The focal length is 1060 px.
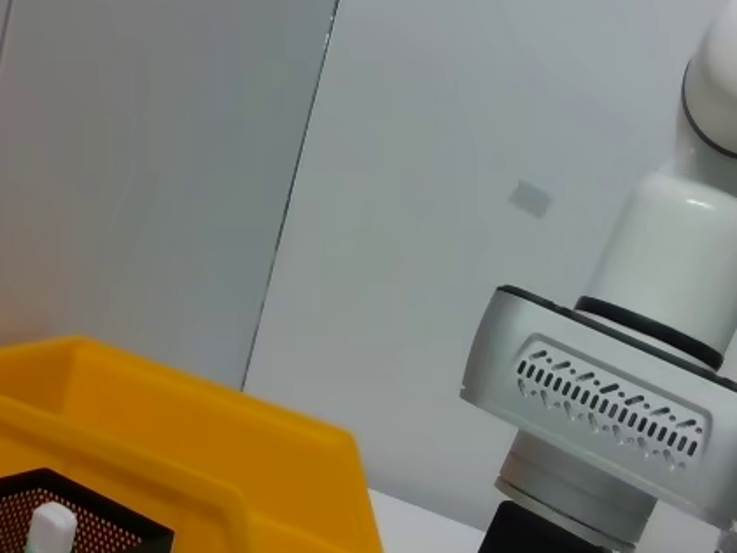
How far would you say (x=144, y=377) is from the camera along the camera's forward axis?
1.998ft

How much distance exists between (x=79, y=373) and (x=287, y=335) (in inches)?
12.42

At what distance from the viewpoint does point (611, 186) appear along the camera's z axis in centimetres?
84.0

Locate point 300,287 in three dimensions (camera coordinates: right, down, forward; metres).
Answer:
(-0.058, 0.010, 0.910)

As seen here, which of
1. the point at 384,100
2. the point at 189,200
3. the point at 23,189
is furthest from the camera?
the point at 384,100

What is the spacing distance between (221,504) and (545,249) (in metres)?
0.464

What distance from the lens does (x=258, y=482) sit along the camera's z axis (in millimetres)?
592

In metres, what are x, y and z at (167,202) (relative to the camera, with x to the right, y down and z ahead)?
(-0.135, -0.050, 0.711)

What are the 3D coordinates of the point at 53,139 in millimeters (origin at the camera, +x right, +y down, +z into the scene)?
(-172, -75, 575)

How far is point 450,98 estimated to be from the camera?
0.867 m

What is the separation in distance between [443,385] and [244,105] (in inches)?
11.20

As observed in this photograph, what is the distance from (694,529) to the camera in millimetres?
846

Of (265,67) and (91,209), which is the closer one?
(91,209)

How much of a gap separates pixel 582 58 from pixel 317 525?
1.452 ft

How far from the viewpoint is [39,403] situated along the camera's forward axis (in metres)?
0.591

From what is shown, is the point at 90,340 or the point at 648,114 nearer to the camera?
the point at 90,340

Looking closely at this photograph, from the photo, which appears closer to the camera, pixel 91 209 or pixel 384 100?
pixel 91 209

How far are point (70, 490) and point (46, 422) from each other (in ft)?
0.167

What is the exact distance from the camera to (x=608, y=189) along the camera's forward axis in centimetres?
84.1

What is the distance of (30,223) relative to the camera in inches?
22.71

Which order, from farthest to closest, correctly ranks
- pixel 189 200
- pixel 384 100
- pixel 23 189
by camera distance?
pixel 384 100
pixel 189 200
pixel 23 189

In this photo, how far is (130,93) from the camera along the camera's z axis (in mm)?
633

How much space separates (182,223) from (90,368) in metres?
0.158
